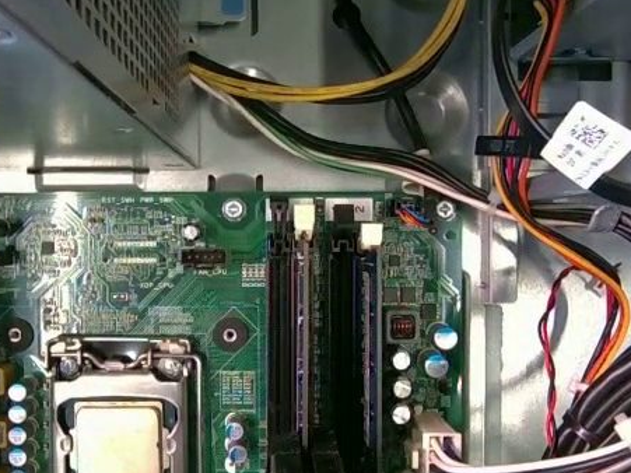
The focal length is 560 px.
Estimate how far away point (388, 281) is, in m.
0.190
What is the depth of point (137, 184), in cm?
19.6
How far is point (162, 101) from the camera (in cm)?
13.8
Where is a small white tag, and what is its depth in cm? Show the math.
Position in the image: (588, 143)
Edges: (560, 126), (615, 164)
Size in pixels = √((615 − 560)² + (164 − 126)²) = 67 px
Real size ≈ 1.3 cm
Depth = focal length × real size ÷ size in pixels = 560 × 1.3 ÷ 67 = 10.9 cm
